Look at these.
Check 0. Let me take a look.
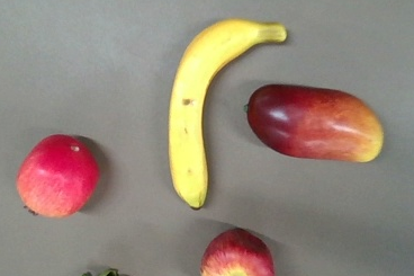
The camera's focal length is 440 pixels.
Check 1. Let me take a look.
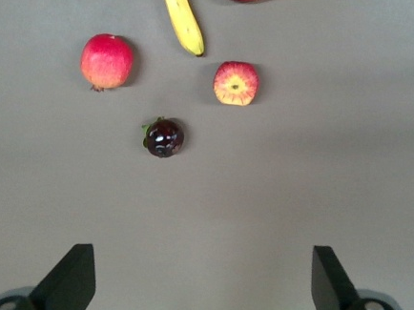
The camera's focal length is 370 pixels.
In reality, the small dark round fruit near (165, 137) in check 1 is 5.9 centimetres wide.
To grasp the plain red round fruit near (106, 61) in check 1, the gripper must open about 7.5 centimetres.
